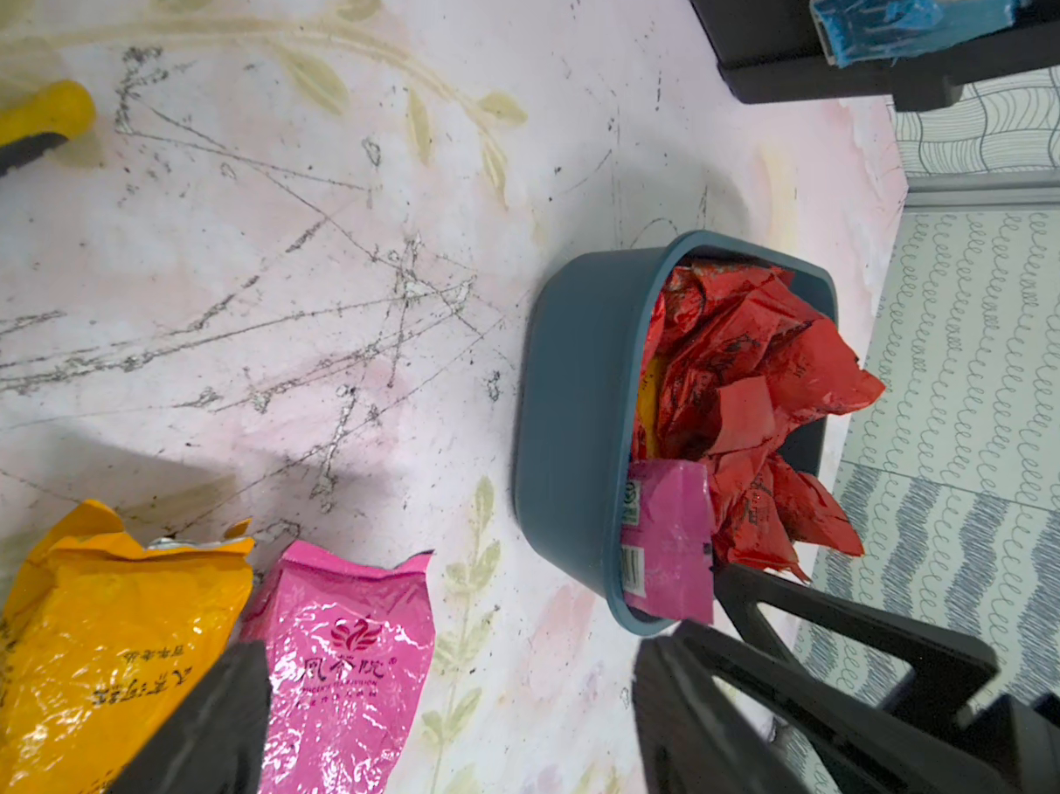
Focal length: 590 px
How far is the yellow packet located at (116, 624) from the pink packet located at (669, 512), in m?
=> 0.180 m.
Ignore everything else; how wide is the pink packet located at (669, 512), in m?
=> 0.033 m.
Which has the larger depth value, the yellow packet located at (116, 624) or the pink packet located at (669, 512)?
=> The pink packet.
